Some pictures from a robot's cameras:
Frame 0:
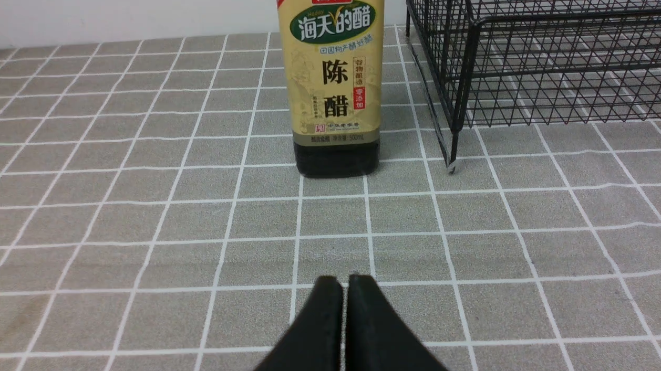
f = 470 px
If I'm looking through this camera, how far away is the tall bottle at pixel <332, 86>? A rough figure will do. 30 cm
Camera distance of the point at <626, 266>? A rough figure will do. 29 cm
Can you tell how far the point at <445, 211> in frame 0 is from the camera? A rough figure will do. 33 cm
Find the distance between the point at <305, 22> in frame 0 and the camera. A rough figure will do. 28 cm
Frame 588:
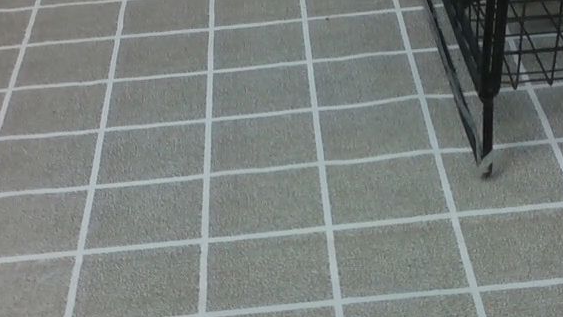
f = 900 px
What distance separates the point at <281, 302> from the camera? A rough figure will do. 32 cm
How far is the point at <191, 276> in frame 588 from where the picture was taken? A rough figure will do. 33 cm
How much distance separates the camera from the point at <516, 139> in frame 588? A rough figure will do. 38 cm
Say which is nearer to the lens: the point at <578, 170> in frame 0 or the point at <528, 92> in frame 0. the point at <578, 170> in frame 0
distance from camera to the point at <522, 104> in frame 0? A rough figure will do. 43 cm
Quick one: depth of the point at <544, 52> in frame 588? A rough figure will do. 43 cm
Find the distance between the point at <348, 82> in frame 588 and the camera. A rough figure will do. 43 cm
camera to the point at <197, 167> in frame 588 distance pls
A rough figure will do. 39 cm
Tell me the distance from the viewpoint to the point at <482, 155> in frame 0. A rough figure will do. 38 cm
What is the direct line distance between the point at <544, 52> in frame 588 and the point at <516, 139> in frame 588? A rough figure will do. 7 cm
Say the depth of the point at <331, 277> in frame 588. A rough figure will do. 33 cm
